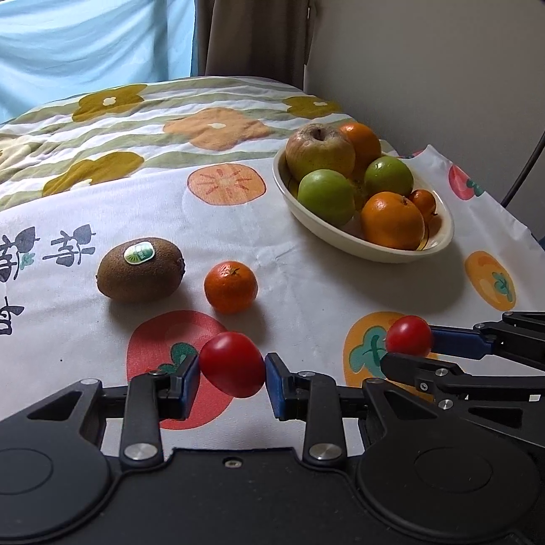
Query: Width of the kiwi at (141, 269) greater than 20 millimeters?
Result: yep
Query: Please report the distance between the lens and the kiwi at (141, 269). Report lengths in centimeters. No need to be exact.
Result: Estimated at 20 centimeters.
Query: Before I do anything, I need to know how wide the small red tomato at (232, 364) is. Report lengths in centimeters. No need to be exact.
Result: About 3 centimeters across.
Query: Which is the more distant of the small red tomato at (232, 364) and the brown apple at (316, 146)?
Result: The brown apple is the farther one.
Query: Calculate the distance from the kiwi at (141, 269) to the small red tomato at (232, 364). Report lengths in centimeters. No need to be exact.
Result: They're about 10 centimeters apart.
